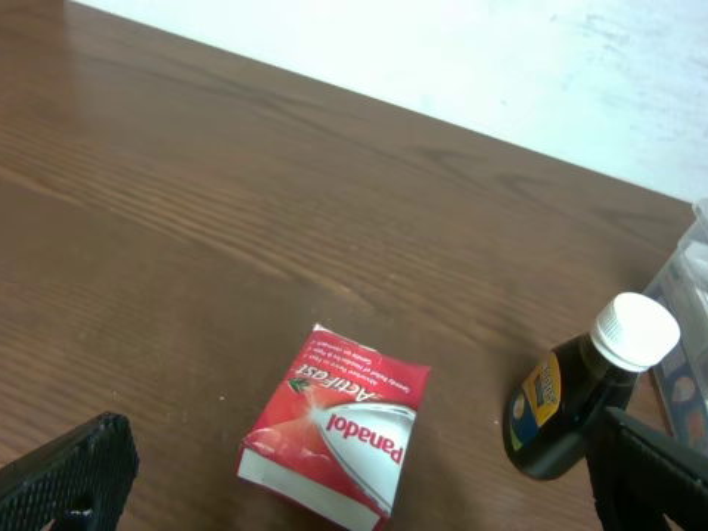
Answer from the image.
width across the white cap = 3.1 centimetres
Euclidean the dark bottle at (584,378)–the red Panadol box at (325,443) = 12.4 centimetres
